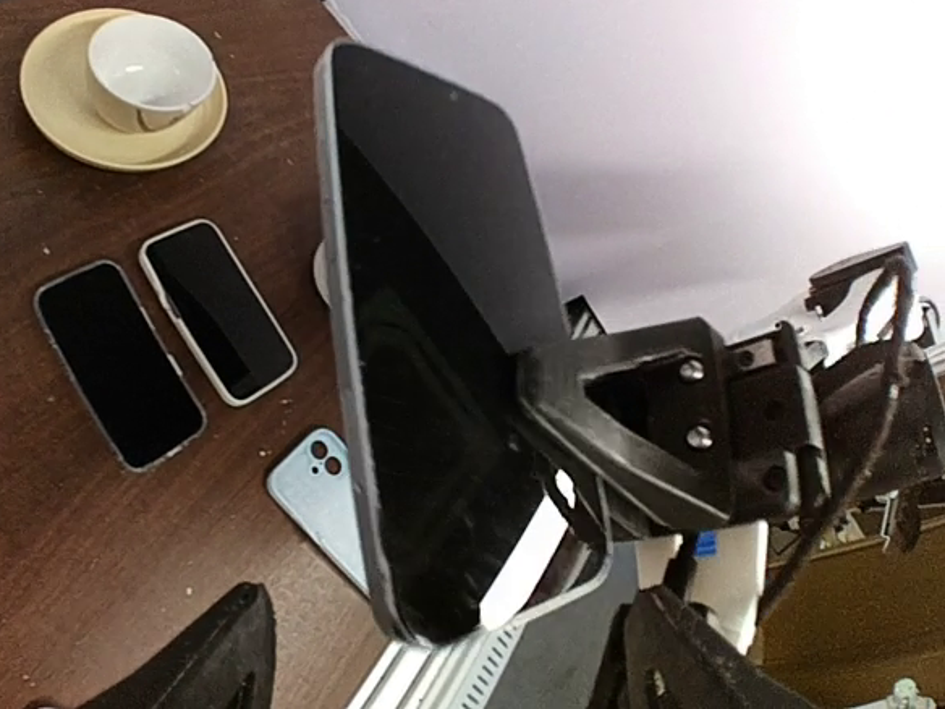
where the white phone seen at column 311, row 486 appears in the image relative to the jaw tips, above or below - above
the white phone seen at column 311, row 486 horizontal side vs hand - left
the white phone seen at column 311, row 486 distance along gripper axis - 26.5 centimeters
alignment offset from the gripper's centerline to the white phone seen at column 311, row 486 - left 11.1 centimeters and down 19.2 centimeters
